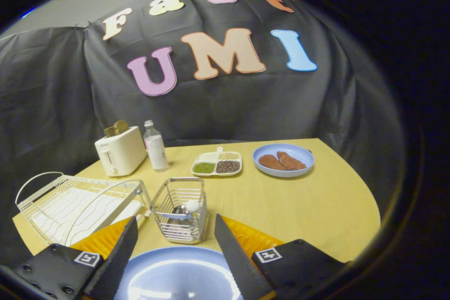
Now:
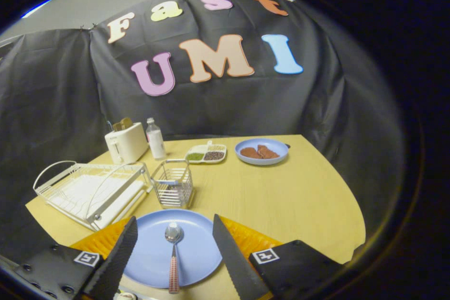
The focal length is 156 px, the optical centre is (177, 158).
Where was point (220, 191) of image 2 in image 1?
[242, 215]
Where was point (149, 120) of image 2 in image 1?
[147, 123]
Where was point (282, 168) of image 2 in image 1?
[310, 180]
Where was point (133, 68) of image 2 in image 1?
[129, 65]
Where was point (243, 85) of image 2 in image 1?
[253, 83]
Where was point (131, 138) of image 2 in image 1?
[125, 146]
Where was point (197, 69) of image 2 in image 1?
[202, 64]
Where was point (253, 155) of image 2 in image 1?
[274, 164]
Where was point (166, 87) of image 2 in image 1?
[166, 86]
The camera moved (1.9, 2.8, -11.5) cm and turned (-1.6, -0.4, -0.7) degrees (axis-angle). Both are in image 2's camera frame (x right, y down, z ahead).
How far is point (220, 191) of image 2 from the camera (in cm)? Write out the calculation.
Same point in image 1: (242, 215)
Lens distortion: too large to triangulate
Depth by eye ≈ 39.9 cm
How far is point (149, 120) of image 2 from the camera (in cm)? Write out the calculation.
Same point in image 1: (147, 123)
Lens distortion: too large to triangulate
Depth by eye ≈ 60.2 cm
